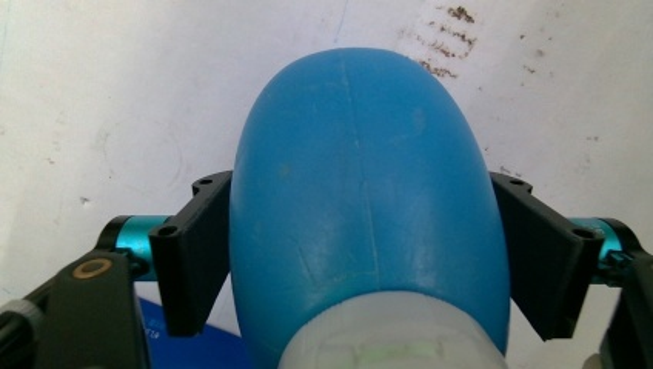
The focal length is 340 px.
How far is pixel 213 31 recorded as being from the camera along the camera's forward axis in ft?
0.645

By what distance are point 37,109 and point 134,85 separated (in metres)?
0.065

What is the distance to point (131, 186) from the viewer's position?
222mm

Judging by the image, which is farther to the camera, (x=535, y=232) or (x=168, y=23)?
(x=168, y=23)

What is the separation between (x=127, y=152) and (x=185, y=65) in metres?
0.069

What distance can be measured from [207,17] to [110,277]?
178 millimetres

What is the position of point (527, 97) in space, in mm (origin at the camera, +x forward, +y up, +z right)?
(209, 55, 126)

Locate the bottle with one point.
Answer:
(362, 208)

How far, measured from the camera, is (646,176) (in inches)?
8.79

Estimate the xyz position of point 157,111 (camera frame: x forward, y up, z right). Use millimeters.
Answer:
(209, 46, -106)

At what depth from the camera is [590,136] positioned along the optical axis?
21.5 centimetres

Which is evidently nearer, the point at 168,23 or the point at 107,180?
the point at 168,23

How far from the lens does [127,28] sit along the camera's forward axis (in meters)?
0.195

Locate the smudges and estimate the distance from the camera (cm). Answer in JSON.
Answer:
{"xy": [445, 39], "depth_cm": 19.9}

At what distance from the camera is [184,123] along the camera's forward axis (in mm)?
211

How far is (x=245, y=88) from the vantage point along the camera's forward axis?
0.205m

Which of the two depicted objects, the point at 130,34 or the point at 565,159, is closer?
the point at 130,34

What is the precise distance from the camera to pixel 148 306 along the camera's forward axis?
242 millimetres

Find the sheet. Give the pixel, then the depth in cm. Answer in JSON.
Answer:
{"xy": [116, 93], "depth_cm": 20.5}

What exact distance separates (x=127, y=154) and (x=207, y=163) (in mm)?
52
